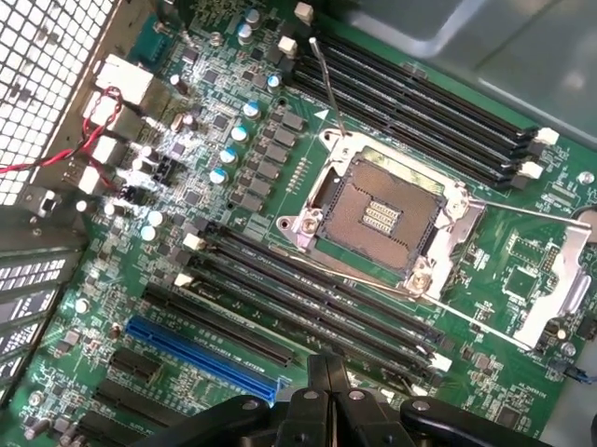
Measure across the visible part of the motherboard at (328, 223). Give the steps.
Real span ~ 25.4 cm
Edges: (83, 223), (590, 223)
Apparent span = 590 - 83 = 507 px
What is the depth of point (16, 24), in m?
0.13
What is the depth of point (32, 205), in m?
0.18
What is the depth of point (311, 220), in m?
0.20
